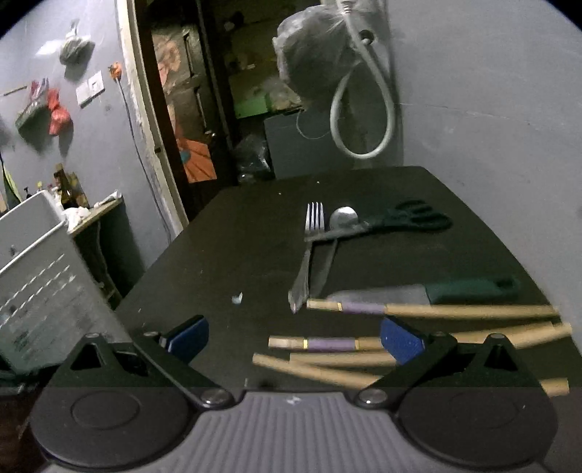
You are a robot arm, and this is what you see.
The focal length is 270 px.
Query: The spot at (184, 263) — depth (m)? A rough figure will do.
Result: About 0.37 m.
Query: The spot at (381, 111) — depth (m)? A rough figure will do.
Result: About 0.66 m.
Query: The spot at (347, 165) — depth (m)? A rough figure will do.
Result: About 1.12 m.
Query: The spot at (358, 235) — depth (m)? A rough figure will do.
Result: About 0.33 m.
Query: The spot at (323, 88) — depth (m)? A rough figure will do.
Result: About 0.62 m.
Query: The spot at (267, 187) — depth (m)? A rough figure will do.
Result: About 0.60 m.
